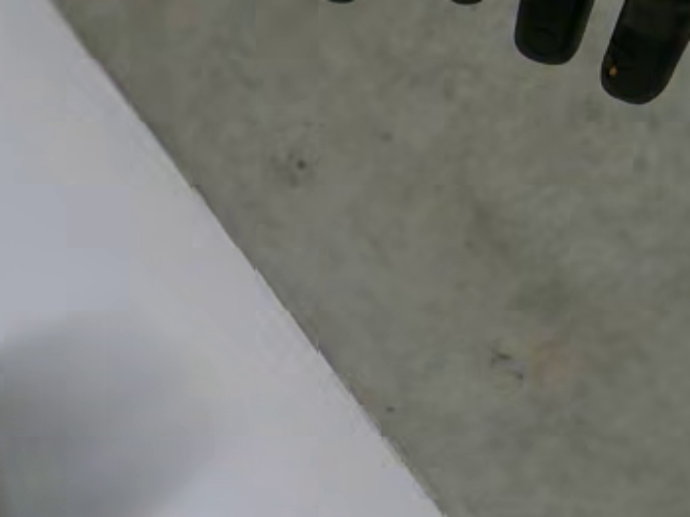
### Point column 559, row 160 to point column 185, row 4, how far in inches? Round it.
12 in

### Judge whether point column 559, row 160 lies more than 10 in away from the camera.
Yes

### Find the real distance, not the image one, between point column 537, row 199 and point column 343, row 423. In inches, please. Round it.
8 in

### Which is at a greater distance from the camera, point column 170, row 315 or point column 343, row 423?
Point column 343, row 423

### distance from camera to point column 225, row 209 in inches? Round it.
23 in

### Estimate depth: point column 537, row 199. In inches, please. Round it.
21 in

